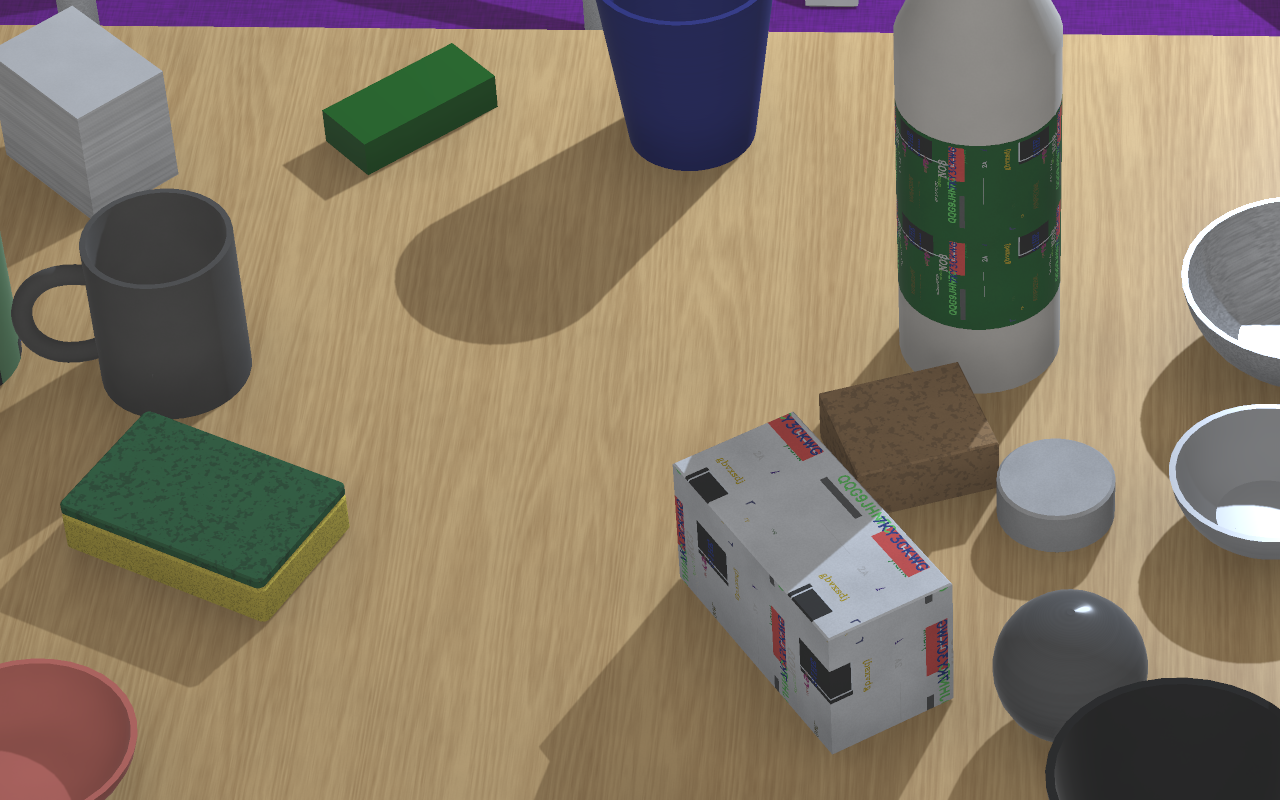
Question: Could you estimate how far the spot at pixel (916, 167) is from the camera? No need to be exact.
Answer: Maybe 2.1 m.

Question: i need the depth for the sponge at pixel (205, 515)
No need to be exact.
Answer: Somewhere near 2.1 m.

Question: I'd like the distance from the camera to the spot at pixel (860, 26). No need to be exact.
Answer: Approximately 3.5 m.

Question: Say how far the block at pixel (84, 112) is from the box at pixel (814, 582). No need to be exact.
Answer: approx 0.5 m

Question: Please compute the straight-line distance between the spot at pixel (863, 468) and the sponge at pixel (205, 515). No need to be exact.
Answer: Around 0.3 m, point to point.

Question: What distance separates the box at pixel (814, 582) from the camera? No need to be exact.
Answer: I'd estimate 2.0 m.

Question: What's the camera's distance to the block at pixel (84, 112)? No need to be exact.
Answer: It's roughly 2.3 m from the lens.

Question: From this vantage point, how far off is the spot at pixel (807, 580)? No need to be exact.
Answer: 2.0 m or so.

